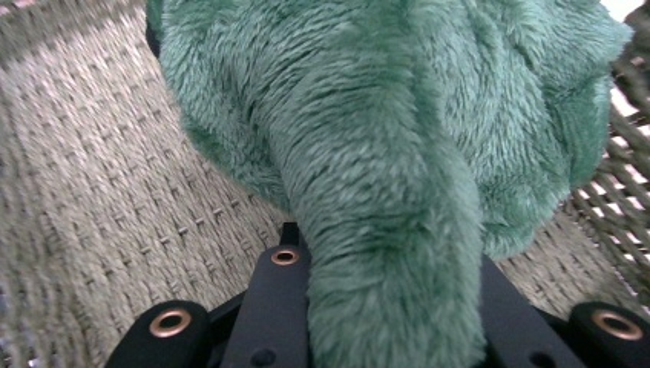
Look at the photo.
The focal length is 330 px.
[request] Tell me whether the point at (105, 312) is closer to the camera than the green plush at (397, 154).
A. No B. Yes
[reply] A
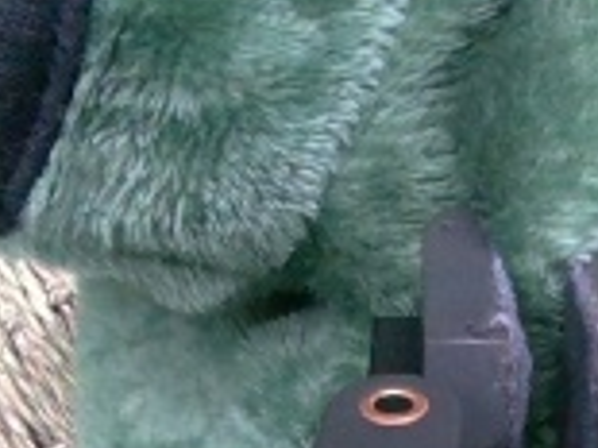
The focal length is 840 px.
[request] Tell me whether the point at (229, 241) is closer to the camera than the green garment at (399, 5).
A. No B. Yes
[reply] A
